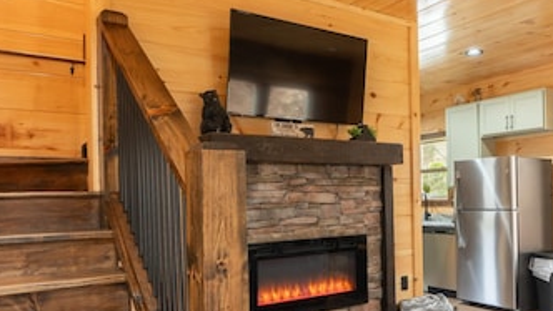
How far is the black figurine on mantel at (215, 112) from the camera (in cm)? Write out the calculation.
Opposite edges: (215, 89), (215, 133)
Real size ≈ 24.6 cm
Size in the image = 133 − 89 = 44 px
Focal length ≈ 490 px
Distance = focal length × real size ÷ size in the image = 490 × 24.6 ÷ 44 = 274.0 cm
